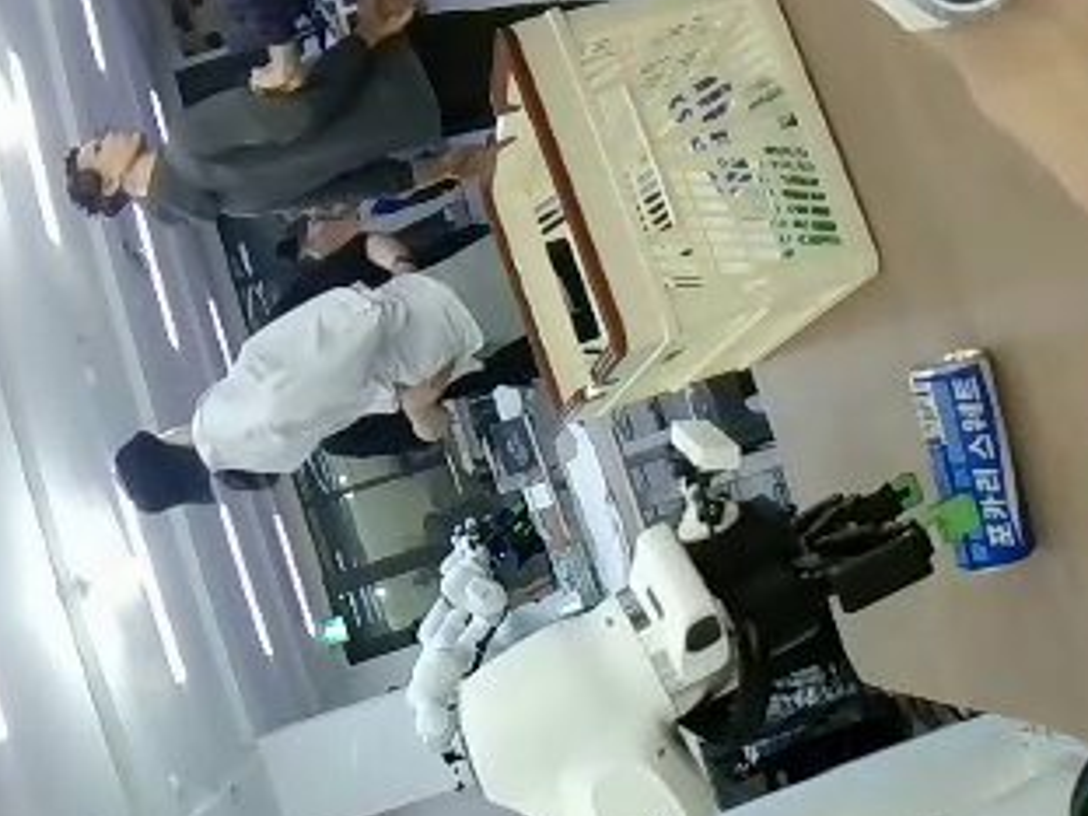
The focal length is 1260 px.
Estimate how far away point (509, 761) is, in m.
0.757
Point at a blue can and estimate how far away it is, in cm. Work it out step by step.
Pixel: (956, 400)
Endpoints: (944, 362), (994, 569)
Span in pixels = sqrt((994 - 944)^2 + (569 - 362)^2) = 213 px
True span ≈ 13.6 cm
Depth = focal length * true span / span in pixels = 1260 * 13.6 / 213 = 80.5 cm
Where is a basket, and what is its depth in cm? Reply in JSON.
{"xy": [669, 190], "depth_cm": 84.5}
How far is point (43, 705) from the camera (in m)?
3.503
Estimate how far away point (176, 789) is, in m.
4.465
